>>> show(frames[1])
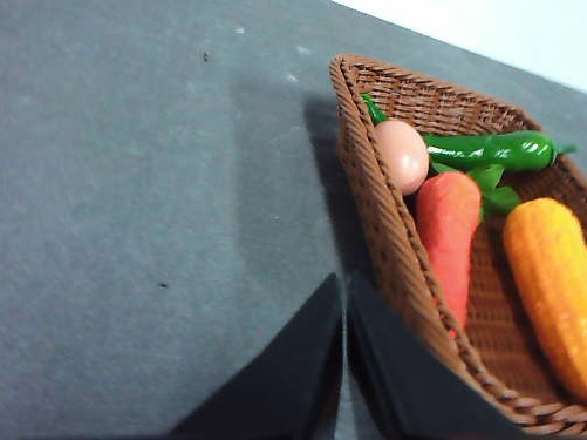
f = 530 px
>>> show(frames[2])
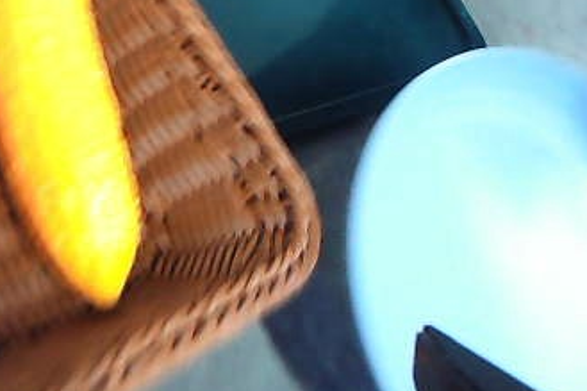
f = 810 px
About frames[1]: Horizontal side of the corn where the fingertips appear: left
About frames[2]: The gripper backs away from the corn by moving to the right.
